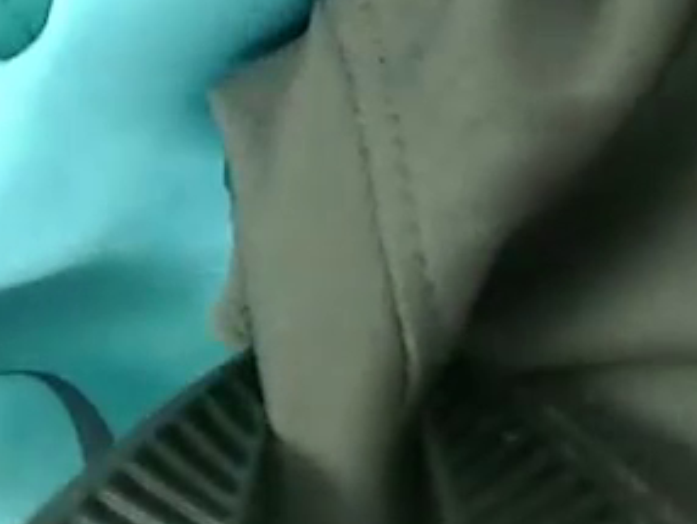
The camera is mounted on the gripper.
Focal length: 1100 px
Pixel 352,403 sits 111 mm from the camera.
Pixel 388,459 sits 113 mm from the camera.
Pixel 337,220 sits 112 mm from the camera.
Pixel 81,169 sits 126 mm from the camera.
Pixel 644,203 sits 119 mm from the camera.
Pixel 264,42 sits 122 mm from the camera.
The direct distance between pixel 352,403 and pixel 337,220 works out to 18 mm.
